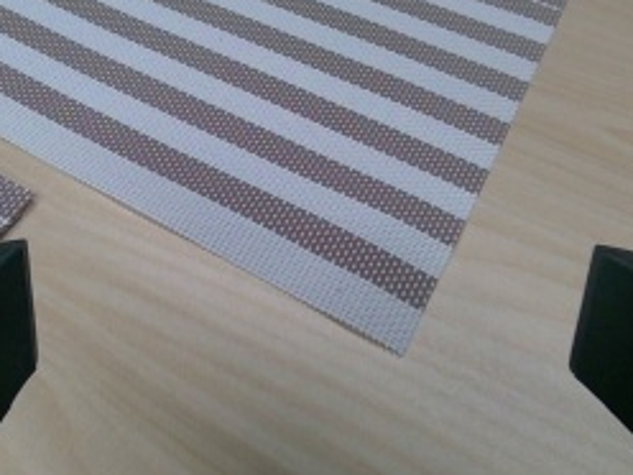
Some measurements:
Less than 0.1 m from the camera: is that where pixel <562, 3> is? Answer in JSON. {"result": false}
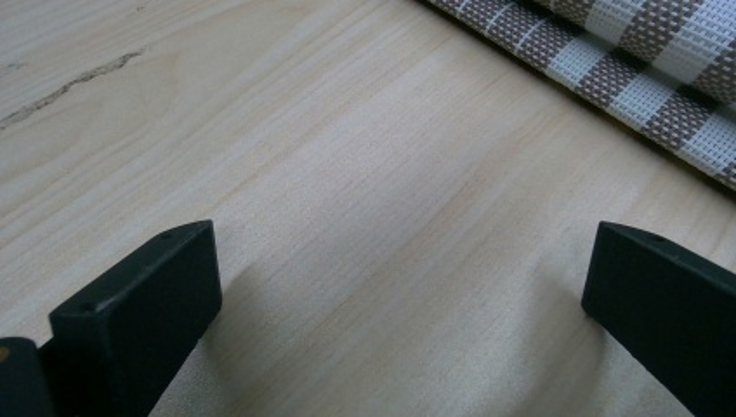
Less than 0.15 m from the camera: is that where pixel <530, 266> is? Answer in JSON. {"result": true}
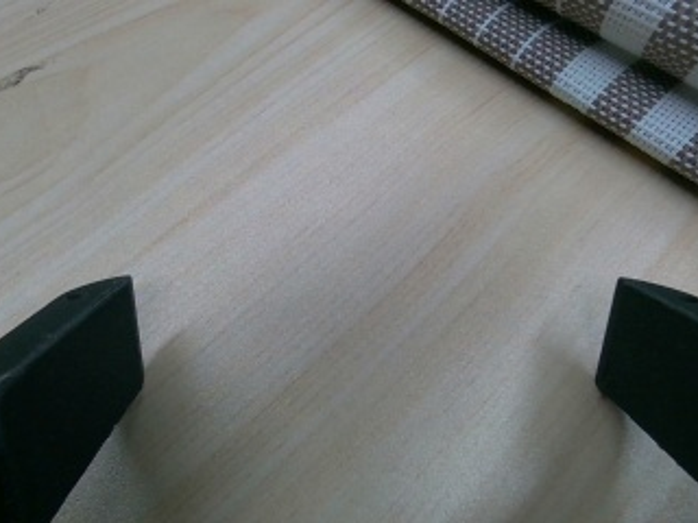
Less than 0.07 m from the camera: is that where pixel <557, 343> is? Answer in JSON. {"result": false}
